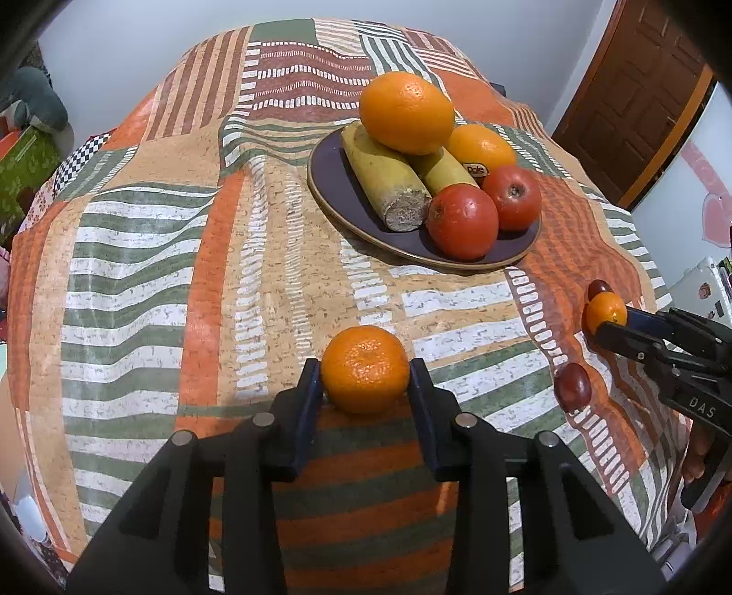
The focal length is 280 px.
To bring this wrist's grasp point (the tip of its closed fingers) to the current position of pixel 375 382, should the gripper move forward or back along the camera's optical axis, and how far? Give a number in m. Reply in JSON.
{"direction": "back", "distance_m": 0.031}

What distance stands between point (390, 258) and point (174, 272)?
0.13 meters

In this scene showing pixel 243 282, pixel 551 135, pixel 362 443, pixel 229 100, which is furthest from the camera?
pixel 551 135

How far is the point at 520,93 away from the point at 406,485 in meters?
2.09

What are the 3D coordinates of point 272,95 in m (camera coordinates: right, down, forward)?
(-0.116, -0.244, 0.268)

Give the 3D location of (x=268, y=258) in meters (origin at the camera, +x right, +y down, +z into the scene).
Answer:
(-0.058, -0.022, 0.160)

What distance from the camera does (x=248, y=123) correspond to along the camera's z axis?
0.24 meters

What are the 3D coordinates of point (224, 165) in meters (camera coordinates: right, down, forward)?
(-0.127, -0.116, 0.210)

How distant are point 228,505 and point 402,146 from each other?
7.62 inches

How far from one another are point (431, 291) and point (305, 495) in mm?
117

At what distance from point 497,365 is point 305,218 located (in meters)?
0.15

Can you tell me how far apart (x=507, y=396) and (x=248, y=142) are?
267 mm

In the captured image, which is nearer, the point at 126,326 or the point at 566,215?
the point at 126,326

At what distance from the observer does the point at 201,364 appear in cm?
11.9

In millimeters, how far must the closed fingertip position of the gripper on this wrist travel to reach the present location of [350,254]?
69

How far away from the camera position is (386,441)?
11.0 cm

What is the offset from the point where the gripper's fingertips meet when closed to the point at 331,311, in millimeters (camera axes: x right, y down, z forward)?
(-18, -27, 12)

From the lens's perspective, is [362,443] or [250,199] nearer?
[362,443]

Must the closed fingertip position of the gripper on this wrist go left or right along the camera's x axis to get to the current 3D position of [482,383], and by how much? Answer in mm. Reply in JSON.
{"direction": "right", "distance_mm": 59}

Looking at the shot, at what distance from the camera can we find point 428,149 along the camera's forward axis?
168 mm

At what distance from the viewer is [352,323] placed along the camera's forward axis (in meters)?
0.14

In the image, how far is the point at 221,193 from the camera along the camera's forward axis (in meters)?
0.19

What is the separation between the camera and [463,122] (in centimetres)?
28.5

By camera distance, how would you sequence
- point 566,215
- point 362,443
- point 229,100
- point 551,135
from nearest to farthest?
point 362,443
point 566,215
point 229,100
point 551,135

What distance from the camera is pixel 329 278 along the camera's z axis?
150 millimetres

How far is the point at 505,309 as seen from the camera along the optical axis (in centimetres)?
15.5
